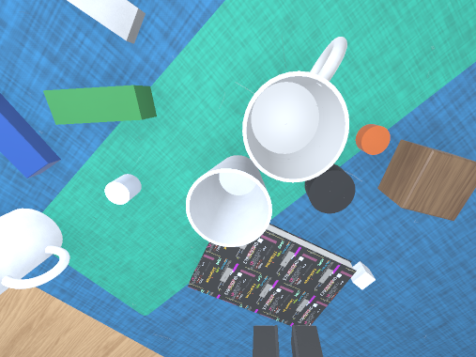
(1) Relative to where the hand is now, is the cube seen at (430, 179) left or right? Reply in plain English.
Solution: Should be right.
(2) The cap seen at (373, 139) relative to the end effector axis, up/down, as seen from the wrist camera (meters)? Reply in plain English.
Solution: That's 0.049 m up, gripper frame.
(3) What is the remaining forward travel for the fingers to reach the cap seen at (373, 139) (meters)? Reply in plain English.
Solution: I'd say 0.197 m.
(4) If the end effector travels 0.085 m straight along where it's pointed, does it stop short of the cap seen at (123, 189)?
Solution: yes
